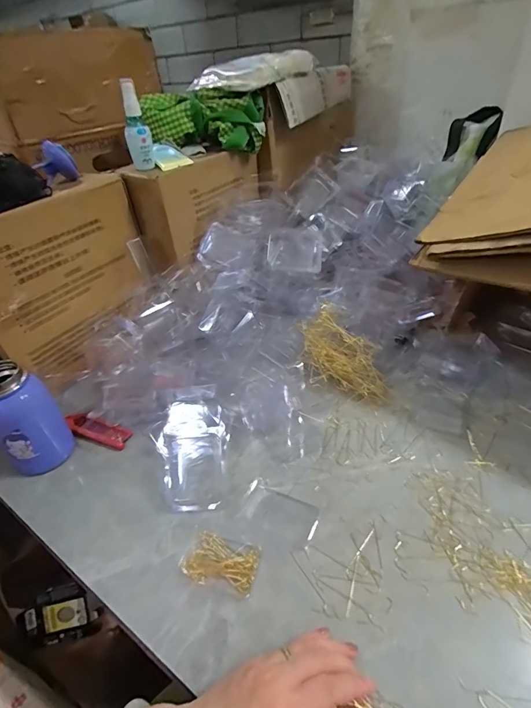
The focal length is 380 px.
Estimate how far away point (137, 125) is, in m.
0.57
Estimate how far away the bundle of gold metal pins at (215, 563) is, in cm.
38.1
